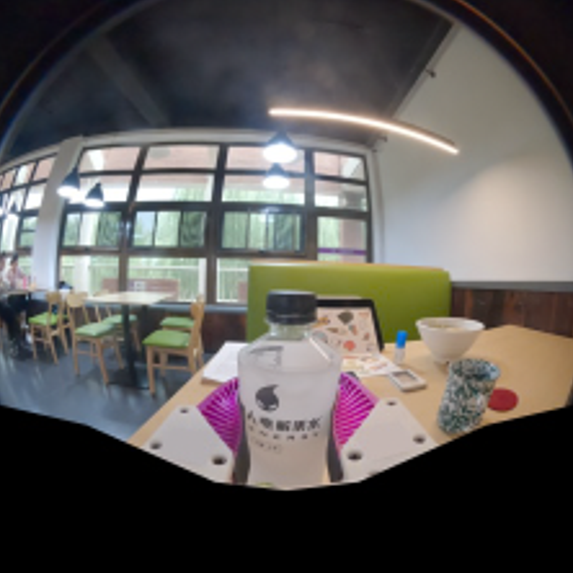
For this image, determine the depth of the surface at (192, 290).
Answer: 2.94 m
How far off is the surface at (321, 127) from the surface at (440, 280)?
Answer: 2.88 m
please estimate depth for the surface at (406, 251)
Answer: 2.31 m
